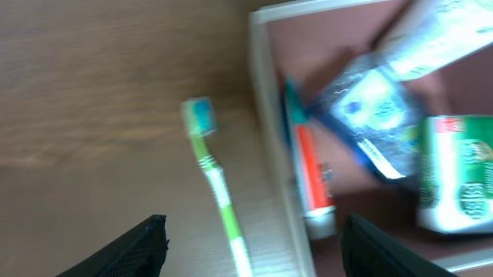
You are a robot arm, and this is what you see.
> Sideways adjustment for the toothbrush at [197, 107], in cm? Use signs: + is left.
5.1
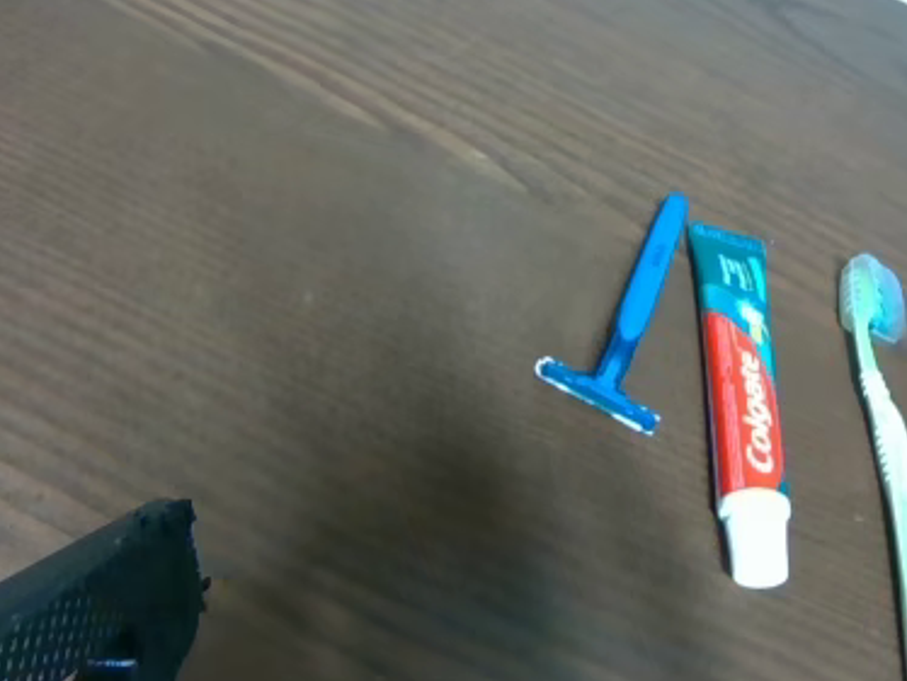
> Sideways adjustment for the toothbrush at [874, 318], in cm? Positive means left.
-13.0
